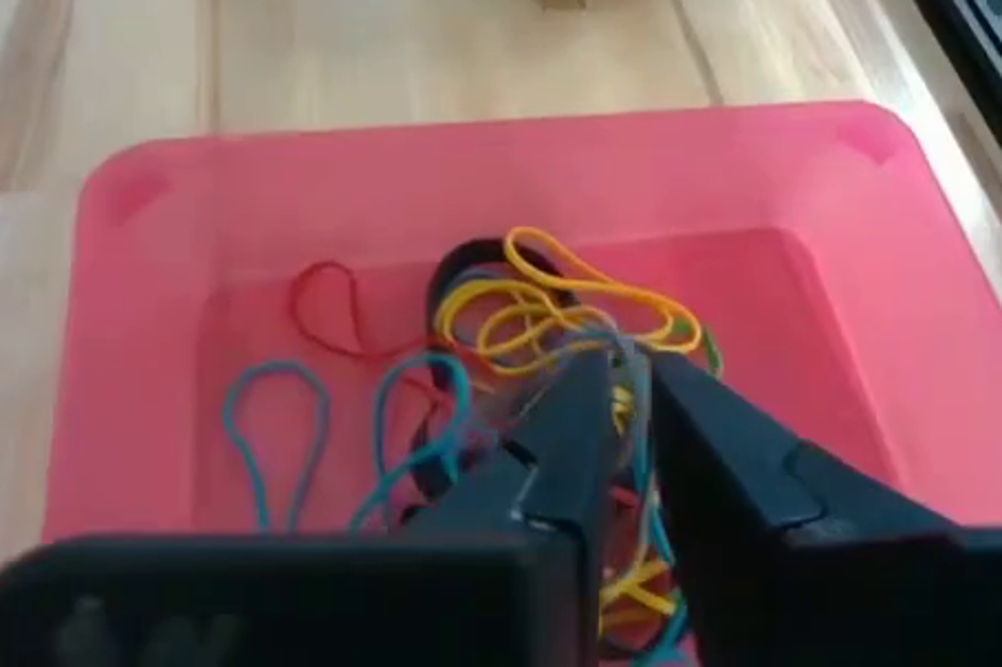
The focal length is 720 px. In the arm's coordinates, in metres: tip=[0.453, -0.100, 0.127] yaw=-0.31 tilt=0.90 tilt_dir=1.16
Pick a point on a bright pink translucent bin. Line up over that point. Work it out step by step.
Bright pink translucent bin: at (765, 208)
Going straight down, the gripper lands at: (562, 545)
Error right in the picture ~ 0.077 m
Error up in the picture ~ 0.126 m
Picture right, in the arm's axes = (cos(yaw), sin(yaw)) = (cos(-0.31), sin(-0.31)) = (0.952, -0.305)
Picture up, in the arm's axes = (-sin(yaw), cos(yaw)) = (0.305, 0.952)
Move = error right * picture right + error up * picture up = 0.077 * (0.952, -0.305) + 0.126 * (0.305, 0.952) = (0.112, 0.096) m
Target = tip + move = (0.453, -0.100) + (0.112, 0.096) = (0.565, -0.004) m
Distance to move = sqrt(0.112**2 + 0.096**2) = 0.148 m
Lined up already (within 0.02 m)? 0.148 >= 0.02, so no
